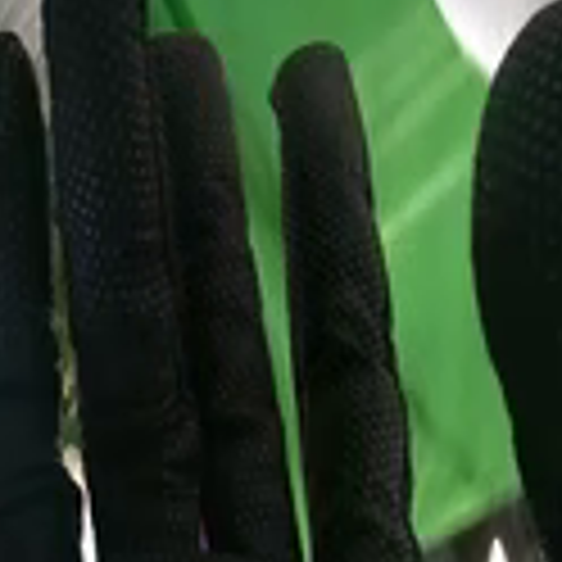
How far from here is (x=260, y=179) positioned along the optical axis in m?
1.263

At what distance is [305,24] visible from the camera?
3.760 feet

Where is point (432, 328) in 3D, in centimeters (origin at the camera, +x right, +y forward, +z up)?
(36.9, 133.7, -6.8)

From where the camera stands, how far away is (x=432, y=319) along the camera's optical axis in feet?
4.371

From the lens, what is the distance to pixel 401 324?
1342 mm

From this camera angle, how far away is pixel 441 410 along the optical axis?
4.536 feet

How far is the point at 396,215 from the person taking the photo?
126.3 cm

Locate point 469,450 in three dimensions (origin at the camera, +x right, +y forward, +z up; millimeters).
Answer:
(480, 1405, -250)

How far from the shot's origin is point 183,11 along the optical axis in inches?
46.82

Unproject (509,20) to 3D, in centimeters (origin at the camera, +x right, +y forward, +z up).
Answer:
(26.7, 65.9, 17.4)

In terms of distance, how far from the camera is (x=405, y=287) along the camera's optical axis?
1.323 m

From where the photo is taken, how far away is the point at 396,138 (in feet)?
3.896
